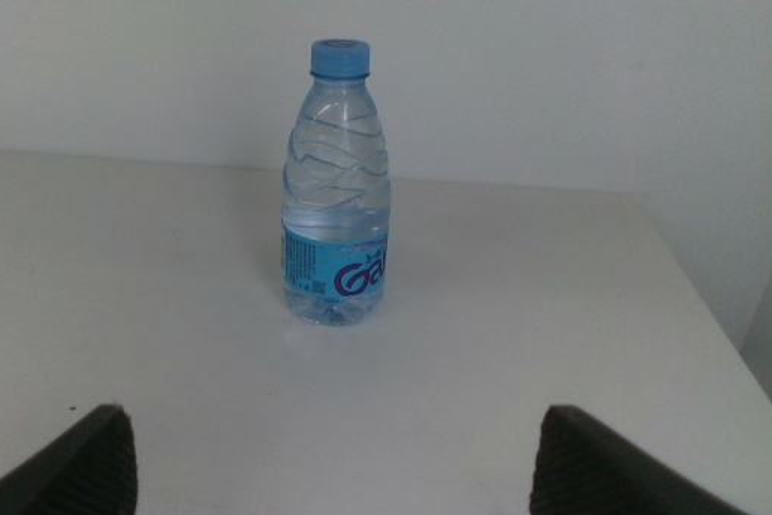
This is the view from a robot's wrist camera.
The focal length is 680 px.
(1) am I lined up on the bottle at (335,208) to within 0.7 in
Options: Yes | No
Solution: No
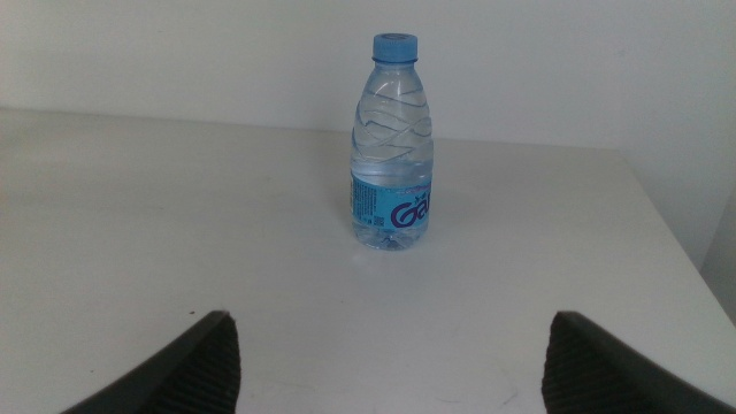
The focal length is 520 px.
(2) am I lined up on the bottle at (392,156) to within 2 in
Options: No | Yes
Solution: Yes
